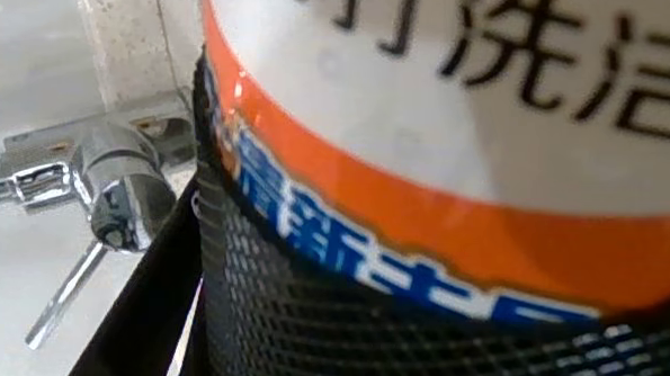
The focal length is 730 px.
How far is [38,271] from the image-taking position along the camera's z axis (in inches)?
19.53

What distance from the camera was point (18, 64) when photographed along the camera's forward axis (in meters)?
0.43

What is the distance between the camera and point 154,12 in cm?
43.9

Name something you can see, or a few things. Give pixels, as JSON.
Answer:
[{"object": "bottle", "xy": [565, 66]}]

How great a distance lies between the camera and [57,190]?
0.40 meters

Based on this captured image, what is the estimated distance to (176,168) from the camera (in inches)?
15.13

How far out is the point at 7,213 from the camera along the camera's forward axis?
0.47 m

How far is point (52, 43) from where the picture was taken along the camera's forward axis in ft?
1.44

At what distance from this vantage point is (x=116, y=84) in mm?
455

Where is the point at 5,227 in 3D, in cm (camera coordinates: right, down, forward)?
(-21.5, 2.6, 47.3)

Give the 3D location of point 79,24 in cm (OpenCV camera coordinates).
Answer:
(-15.4, -9.9, 44.1)
